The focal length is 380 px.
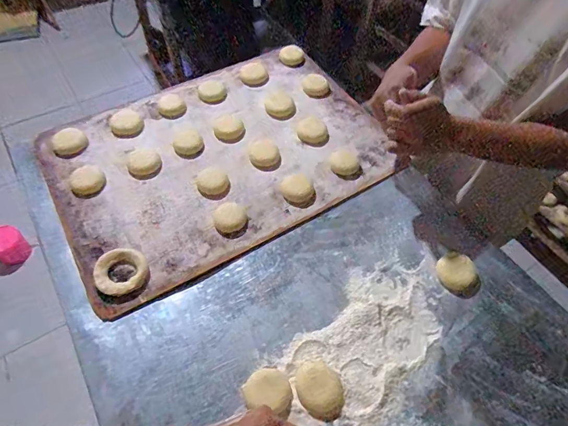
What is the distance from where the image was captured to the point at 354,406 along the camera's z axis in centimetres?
48.5

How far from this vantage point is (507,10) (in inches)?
24.19

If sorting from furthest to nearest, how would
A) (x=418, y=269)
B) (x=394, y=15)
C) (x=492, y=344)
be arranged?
(x=394, y=15) > (x=418, y=269) > (x=492, y=344)

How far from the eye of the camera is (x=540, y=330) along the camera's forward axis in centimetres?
54.2

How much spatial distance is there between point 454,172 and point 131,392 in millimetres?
613

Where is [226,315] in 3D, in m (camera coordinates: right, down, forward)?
(-0.083, 0.149, 0.552)

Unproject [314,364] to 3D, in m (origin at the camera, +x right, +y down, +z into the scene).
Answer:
(0.041, 0.203, 0.509)

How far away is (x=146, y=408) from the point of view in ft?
1.570

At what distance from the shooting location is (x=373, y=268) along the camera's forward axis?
0.598 metres

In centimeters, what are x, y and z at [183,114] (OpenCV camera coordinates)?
(-20.4, -20.0, 77.4)

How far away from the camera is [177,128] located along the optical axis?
757mm

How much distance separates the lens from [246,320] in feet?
1.802

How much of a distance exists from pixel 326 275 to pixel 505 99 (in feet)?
1.361

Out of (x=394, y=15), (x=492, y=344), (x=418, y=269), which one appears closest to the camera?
(x=492, y=344)

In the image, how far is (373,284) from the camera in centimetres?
58.1

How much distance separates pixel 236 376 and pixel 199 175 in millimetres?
336

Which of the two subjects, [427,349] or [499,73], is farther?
[499,73]

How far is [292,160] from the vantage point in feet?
2.305

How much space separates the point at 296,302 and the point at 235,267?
11.0 cm

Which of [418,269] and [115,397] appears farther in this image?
[418,269]

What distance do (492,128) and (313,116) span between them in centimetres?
31.8

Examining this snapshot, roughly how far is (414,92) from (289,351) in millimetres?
417

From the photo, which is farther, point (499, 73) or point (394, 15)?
point (394, 15)
